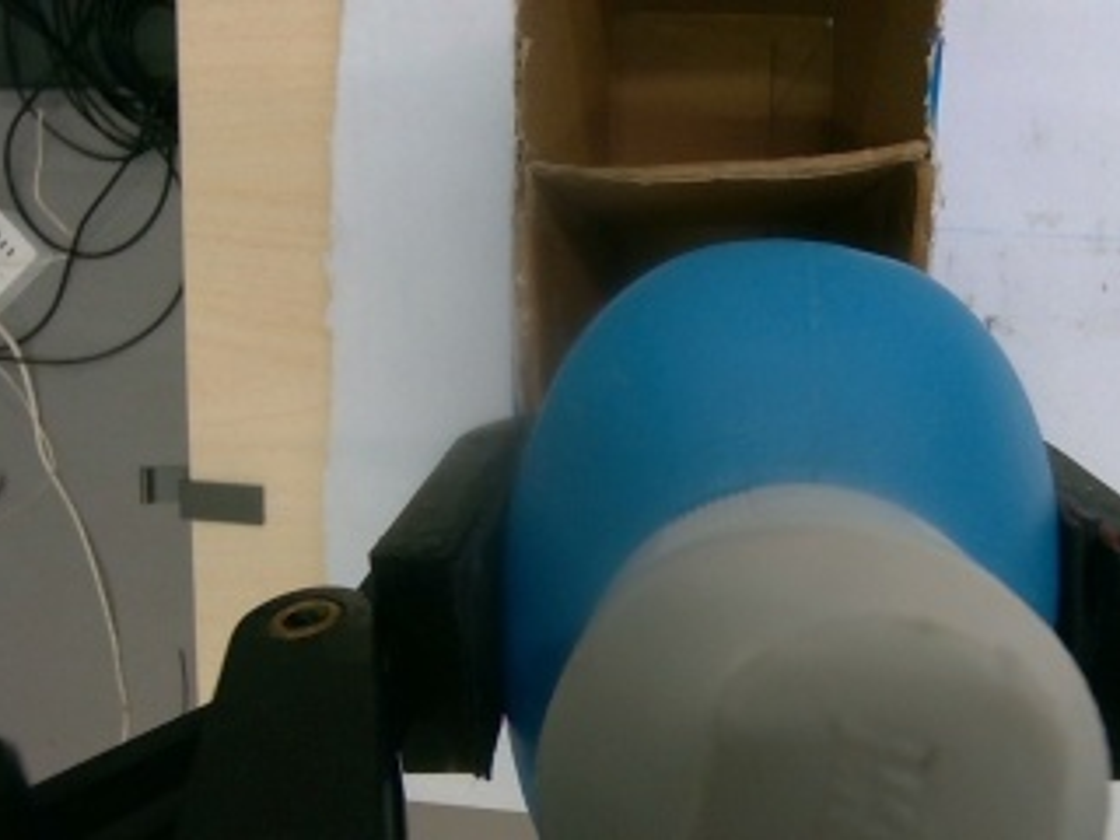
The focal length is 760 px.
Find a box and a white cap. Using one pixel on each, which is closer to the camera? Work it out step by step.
Box: at (722, 117), depth ≈ 33.2 cm
White cap: at (820, 691), depth ≈ 5.0 cm
Depths: 5.0 < 33.2
Answer: white cap
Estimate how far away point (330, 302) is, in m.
0.373
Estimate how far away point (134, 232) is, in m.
1.051
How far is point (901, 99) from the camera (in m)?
0.200
